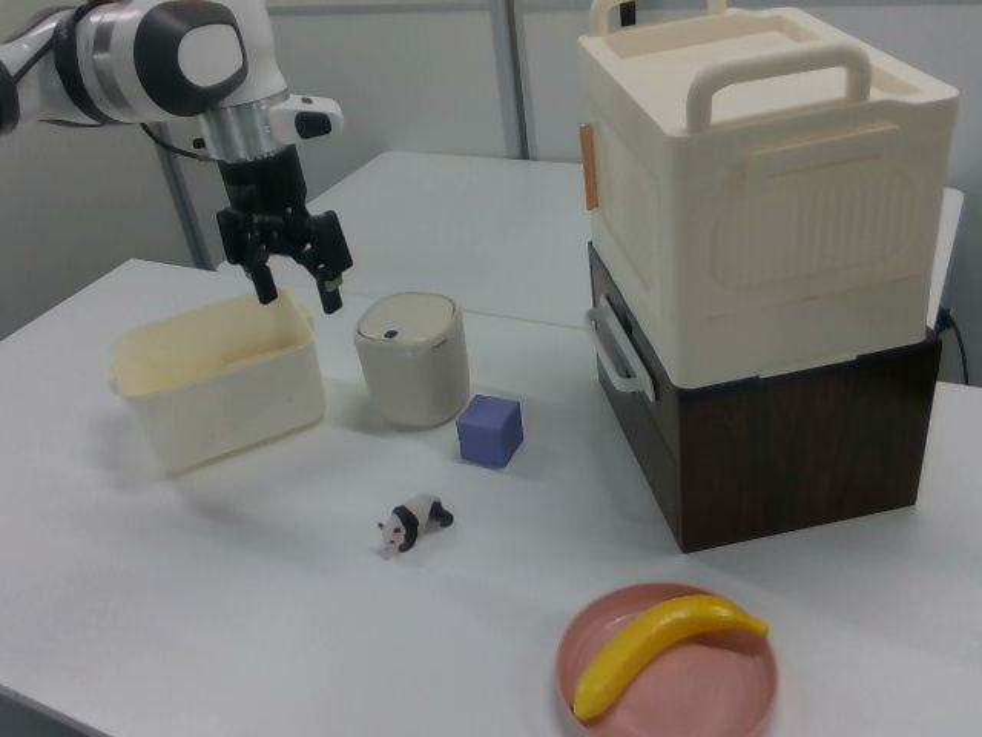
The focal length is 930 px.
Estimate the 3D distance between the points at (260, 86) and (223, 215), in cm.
16.2
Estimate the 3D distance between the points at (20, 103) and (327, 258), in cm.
28.5
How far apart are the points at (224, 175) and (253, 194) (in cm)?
3.4
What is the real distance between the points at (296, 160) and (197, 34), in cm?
17.1
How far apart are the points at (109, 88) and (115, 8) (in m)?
0.063
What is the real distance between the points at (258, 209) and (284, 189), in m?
0.031
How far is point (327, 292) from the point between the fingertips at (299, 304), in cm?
5.7
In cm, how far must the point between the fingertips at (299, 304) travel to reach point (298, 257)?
7.6
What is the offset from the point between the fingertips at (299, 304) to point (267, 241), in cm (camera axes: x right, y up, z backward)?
-2.4, 6.0, 4.0
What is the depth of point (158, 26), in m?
0.722
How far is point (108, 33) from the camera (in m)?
0.729
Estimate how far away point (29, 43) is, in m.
0.757
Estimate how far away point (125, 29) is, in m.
0.722
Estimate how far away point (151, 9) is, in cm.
72.5
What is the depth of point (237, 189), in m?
0.873
